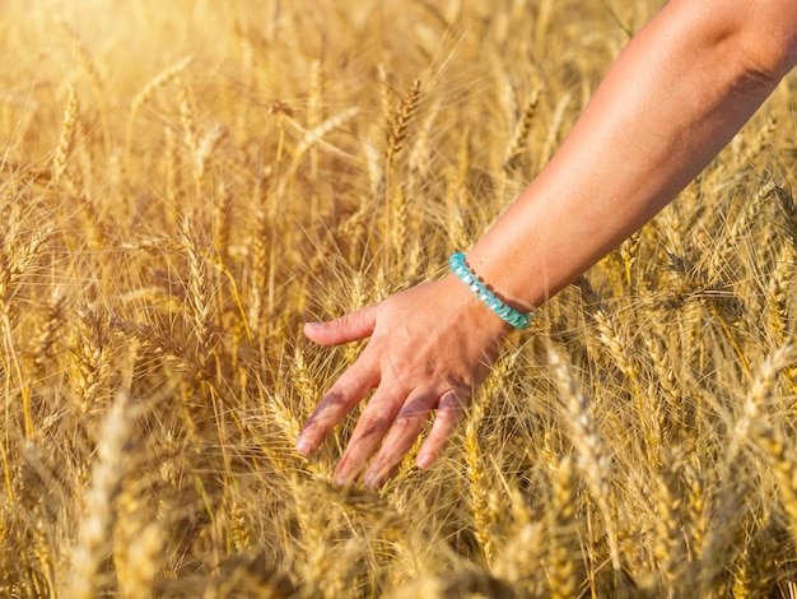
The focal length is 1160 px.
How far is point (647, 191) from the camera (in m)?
0.723
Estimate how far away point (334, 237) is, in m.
1.046
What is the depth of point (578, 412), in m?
0.596
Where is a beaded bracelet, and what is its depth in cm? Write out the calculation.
Location: (486, 293)
Edges: (448, 259), (525, 328)
Size in the image = sqrt((525 - 448)^2 + (328 - 259)^2) = 103 px
Physical size: about 6.8 cm
Depth = focal length * physical size / size in the image = 1160 * 6.8 / 103 = 76.6 cm
